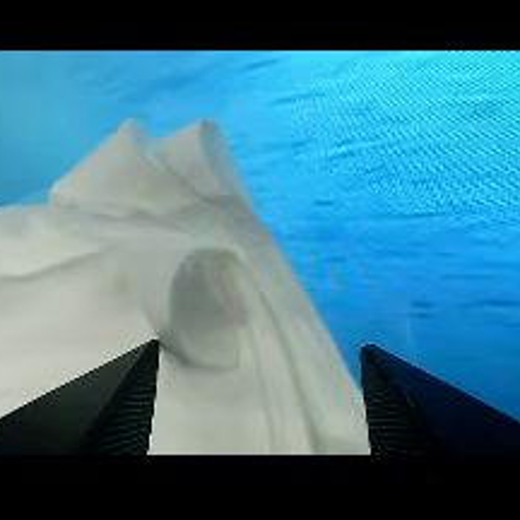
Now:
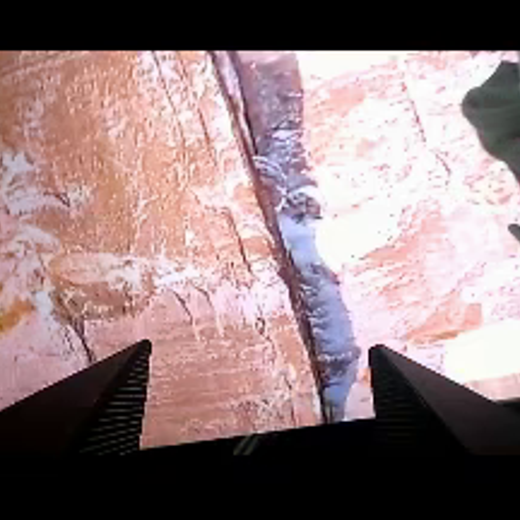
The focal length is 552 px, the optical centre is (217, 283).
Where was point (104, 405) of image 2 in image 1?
on the gripper
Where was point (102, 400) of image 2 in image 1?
on the gripper
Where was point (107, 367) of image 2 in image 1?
on the gripper
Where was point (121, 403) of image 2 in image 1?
on the gripper
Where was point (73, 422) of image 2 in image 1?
on the gripper
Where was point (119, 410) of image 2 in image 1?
on the gripper
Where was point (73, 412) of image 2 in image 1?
on the gripper
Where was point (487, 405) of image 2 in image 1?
on the gripper
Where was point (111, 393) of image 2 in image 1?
on the gripper
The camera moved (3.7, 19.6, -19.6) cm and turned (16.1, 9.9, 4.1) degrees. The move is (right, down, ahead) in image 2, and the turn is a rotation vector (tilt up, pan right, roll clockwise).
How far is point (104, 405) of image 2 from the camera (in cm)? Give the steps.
Match in image 1: it moves with the camera, so can't triangulate
Depth by eye: about 13.5 cm
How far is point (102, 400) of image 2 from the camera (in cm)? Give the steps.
Match in image 1: it moves with the camera, so can't triangulate
Depth by eye: about 13.4 cm
